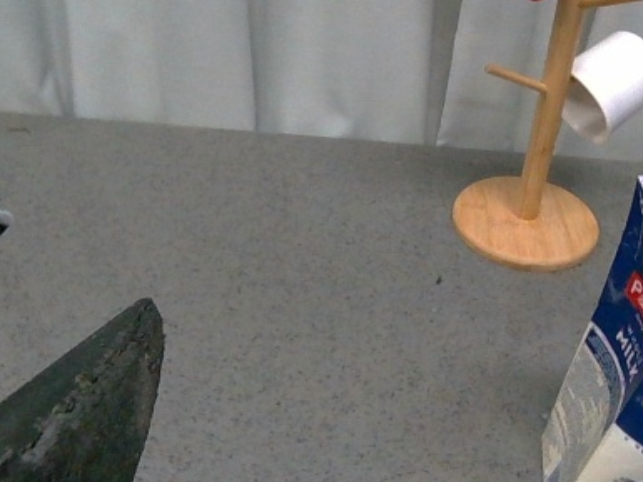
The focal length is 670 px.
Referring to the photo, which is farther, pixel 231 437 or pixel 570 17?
pixel 570 17

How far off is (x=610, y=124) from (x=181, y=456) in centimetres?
39.0

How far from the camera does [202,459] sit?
0.405 metres

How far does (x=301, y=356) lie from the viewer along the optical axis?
18.48 inches

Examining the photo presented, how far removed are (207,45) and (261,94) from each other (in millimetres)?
75

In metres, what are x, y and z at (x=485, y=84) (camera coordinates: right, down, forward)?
(0.165, -0.158, 0.654)

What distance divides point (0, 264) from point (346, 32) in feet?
1.219

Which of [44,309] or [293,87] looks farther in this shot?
[293,87]

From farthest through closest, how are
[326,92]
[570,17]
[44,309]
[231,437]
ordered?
[326,92]
[44,309]
[570,17]
[231,437]

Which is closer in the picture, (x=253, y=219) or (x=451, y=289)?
(x=451, y=289)

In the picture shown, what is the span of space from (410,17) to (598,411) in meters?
0.426

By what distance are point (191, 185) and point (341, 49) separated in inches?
7.93

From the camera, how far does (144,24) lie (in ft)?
2.212

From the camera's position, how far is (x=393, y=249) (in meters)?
0.566

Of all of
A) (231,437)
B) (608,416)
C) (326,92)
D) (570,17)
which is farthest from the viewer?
(326,92)

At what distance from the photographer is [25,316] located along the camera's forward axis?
503 mm

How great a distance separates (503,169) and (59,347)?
43.9cm

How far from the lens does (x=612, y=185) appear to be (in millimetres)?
650

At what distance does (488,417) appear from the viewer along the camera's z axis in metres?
0.428

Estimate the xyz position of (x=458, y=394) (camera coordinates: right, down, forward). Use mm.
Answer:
(91, 102, 443)

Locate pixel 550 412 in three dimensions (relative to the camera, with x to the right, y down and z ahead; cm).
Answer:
(14.9, 11.2, 42.9)

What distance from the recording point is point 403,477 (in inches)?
15.56

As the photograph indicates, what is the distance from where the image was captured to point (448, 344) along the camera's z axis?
47.8cm
